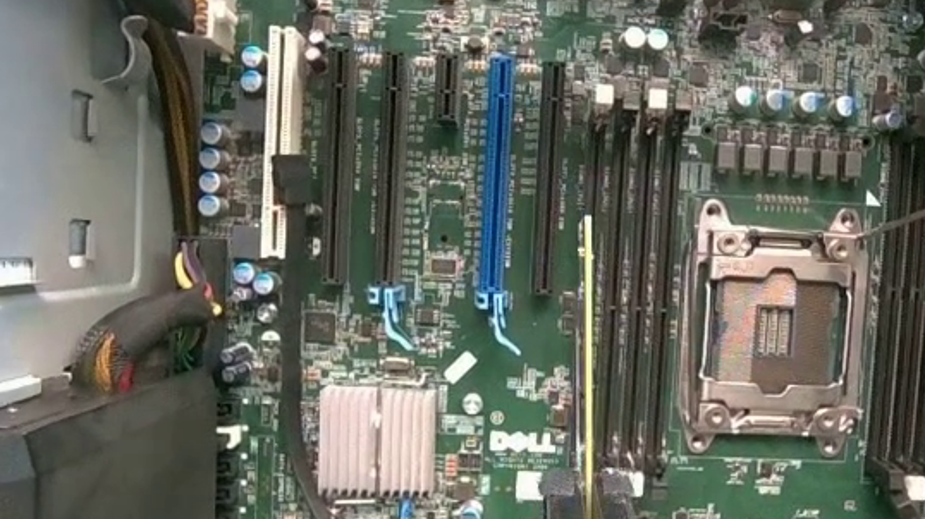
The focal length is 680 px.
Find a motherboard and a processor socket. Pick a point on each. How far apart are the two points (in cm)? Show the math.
Motherboard: pixel (612, 172), depth ≈ 26.9 cm
Processor socket: pixel (774, 308), depth ≈ 27.6 cm
Difference in the image plane ≈ 8.6 cm
Depth difference = 27.6 - 26.9 = 0.7 cm
Total distance = sqrt(difference in the image plane^2 + depth difference^2) = sqrt(8.6^2 + 0.7^2) = 8.6 cm
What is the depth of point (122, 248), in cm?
22.8
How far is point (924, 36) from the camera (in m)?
0.276
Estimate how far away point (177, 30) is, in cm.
21.8
